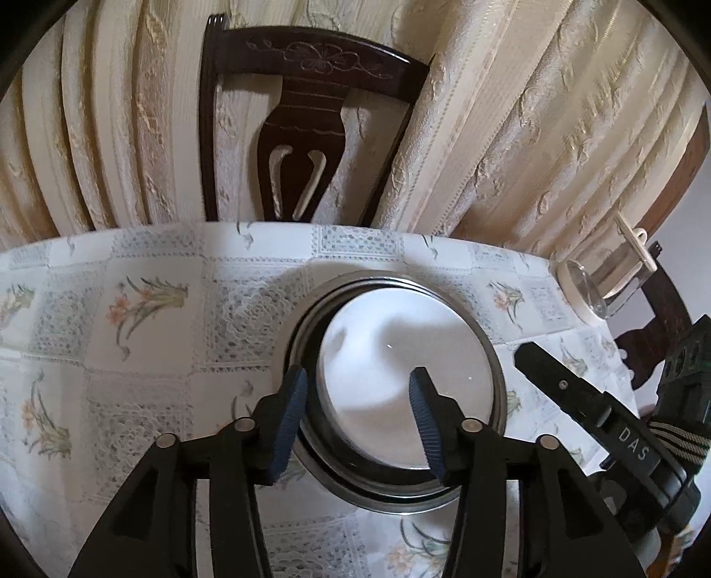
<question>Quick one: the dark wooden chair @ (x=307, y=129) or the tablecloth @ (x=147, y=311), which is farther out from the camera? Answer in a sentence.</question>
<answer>Of the tablecloth @ (x=147, y=311) and the dark wooden chair @ (x=307, y=129), the more remote from the camera is the dark wooden chair.</answer>
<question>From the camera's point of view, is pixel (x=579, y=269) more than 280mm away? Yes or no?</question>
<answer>Yes</answer>
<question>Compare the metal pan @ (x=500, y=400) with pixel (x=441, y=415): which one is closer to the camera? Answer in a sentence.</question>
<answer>Of pixel (x=441, y=415) and the metal pan @ (x=500, y=400), the one nearer the lens is pixel (x=441, y=415).</answer>
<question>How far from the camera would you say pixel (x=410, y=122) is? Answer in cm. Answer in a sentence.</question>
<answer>The distance from the camera to pixel (x=410, y=122) is 37.0cm.</answer>
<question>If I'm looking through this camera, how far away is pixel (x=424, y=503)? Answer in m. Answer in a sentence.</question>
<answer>In camera coordinates, pixel (x=424, y=503) has a depth of 0.118m.</answer>
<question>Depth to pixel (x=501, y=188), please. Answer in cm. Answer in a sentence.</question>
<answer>The depth of pixel (x=501, y=188) is 63.4cm.</answer>
